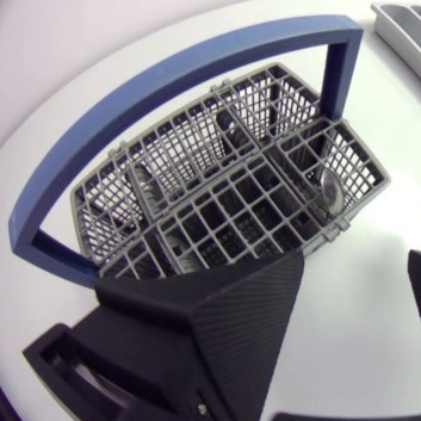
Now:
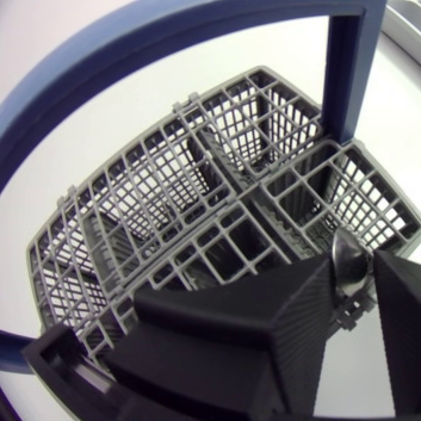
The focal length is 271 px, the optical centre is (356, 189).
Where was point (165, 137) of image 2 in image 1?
[203, 109]
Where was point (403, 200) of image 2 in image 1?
[373, 161]
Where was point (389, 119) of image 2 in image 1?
[374, 109]
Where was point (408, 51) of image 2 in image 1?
[397, 51]
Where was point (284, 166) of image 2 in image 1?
[291, 131]
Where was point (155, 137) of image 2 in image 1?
[195, 109]
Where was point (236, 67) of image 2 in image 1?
hidden
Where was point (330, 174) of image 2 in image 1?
[322, 140]
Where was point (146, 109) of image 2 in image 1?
hidden
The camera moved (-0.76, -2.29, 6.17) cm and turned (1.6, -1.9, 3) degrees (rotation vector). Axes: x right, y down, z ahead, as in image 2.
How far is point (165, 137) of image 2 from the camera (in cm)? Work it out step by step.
In image 1: (203, 109)
Lens distortion: too large to triangulate
Depth ~ 12.1 cm
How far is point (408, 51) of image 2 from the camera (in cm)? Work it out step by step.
In image 1: (397, 51)
Lens distortion: too large to triangulate
Depth ~ 39.4 cm
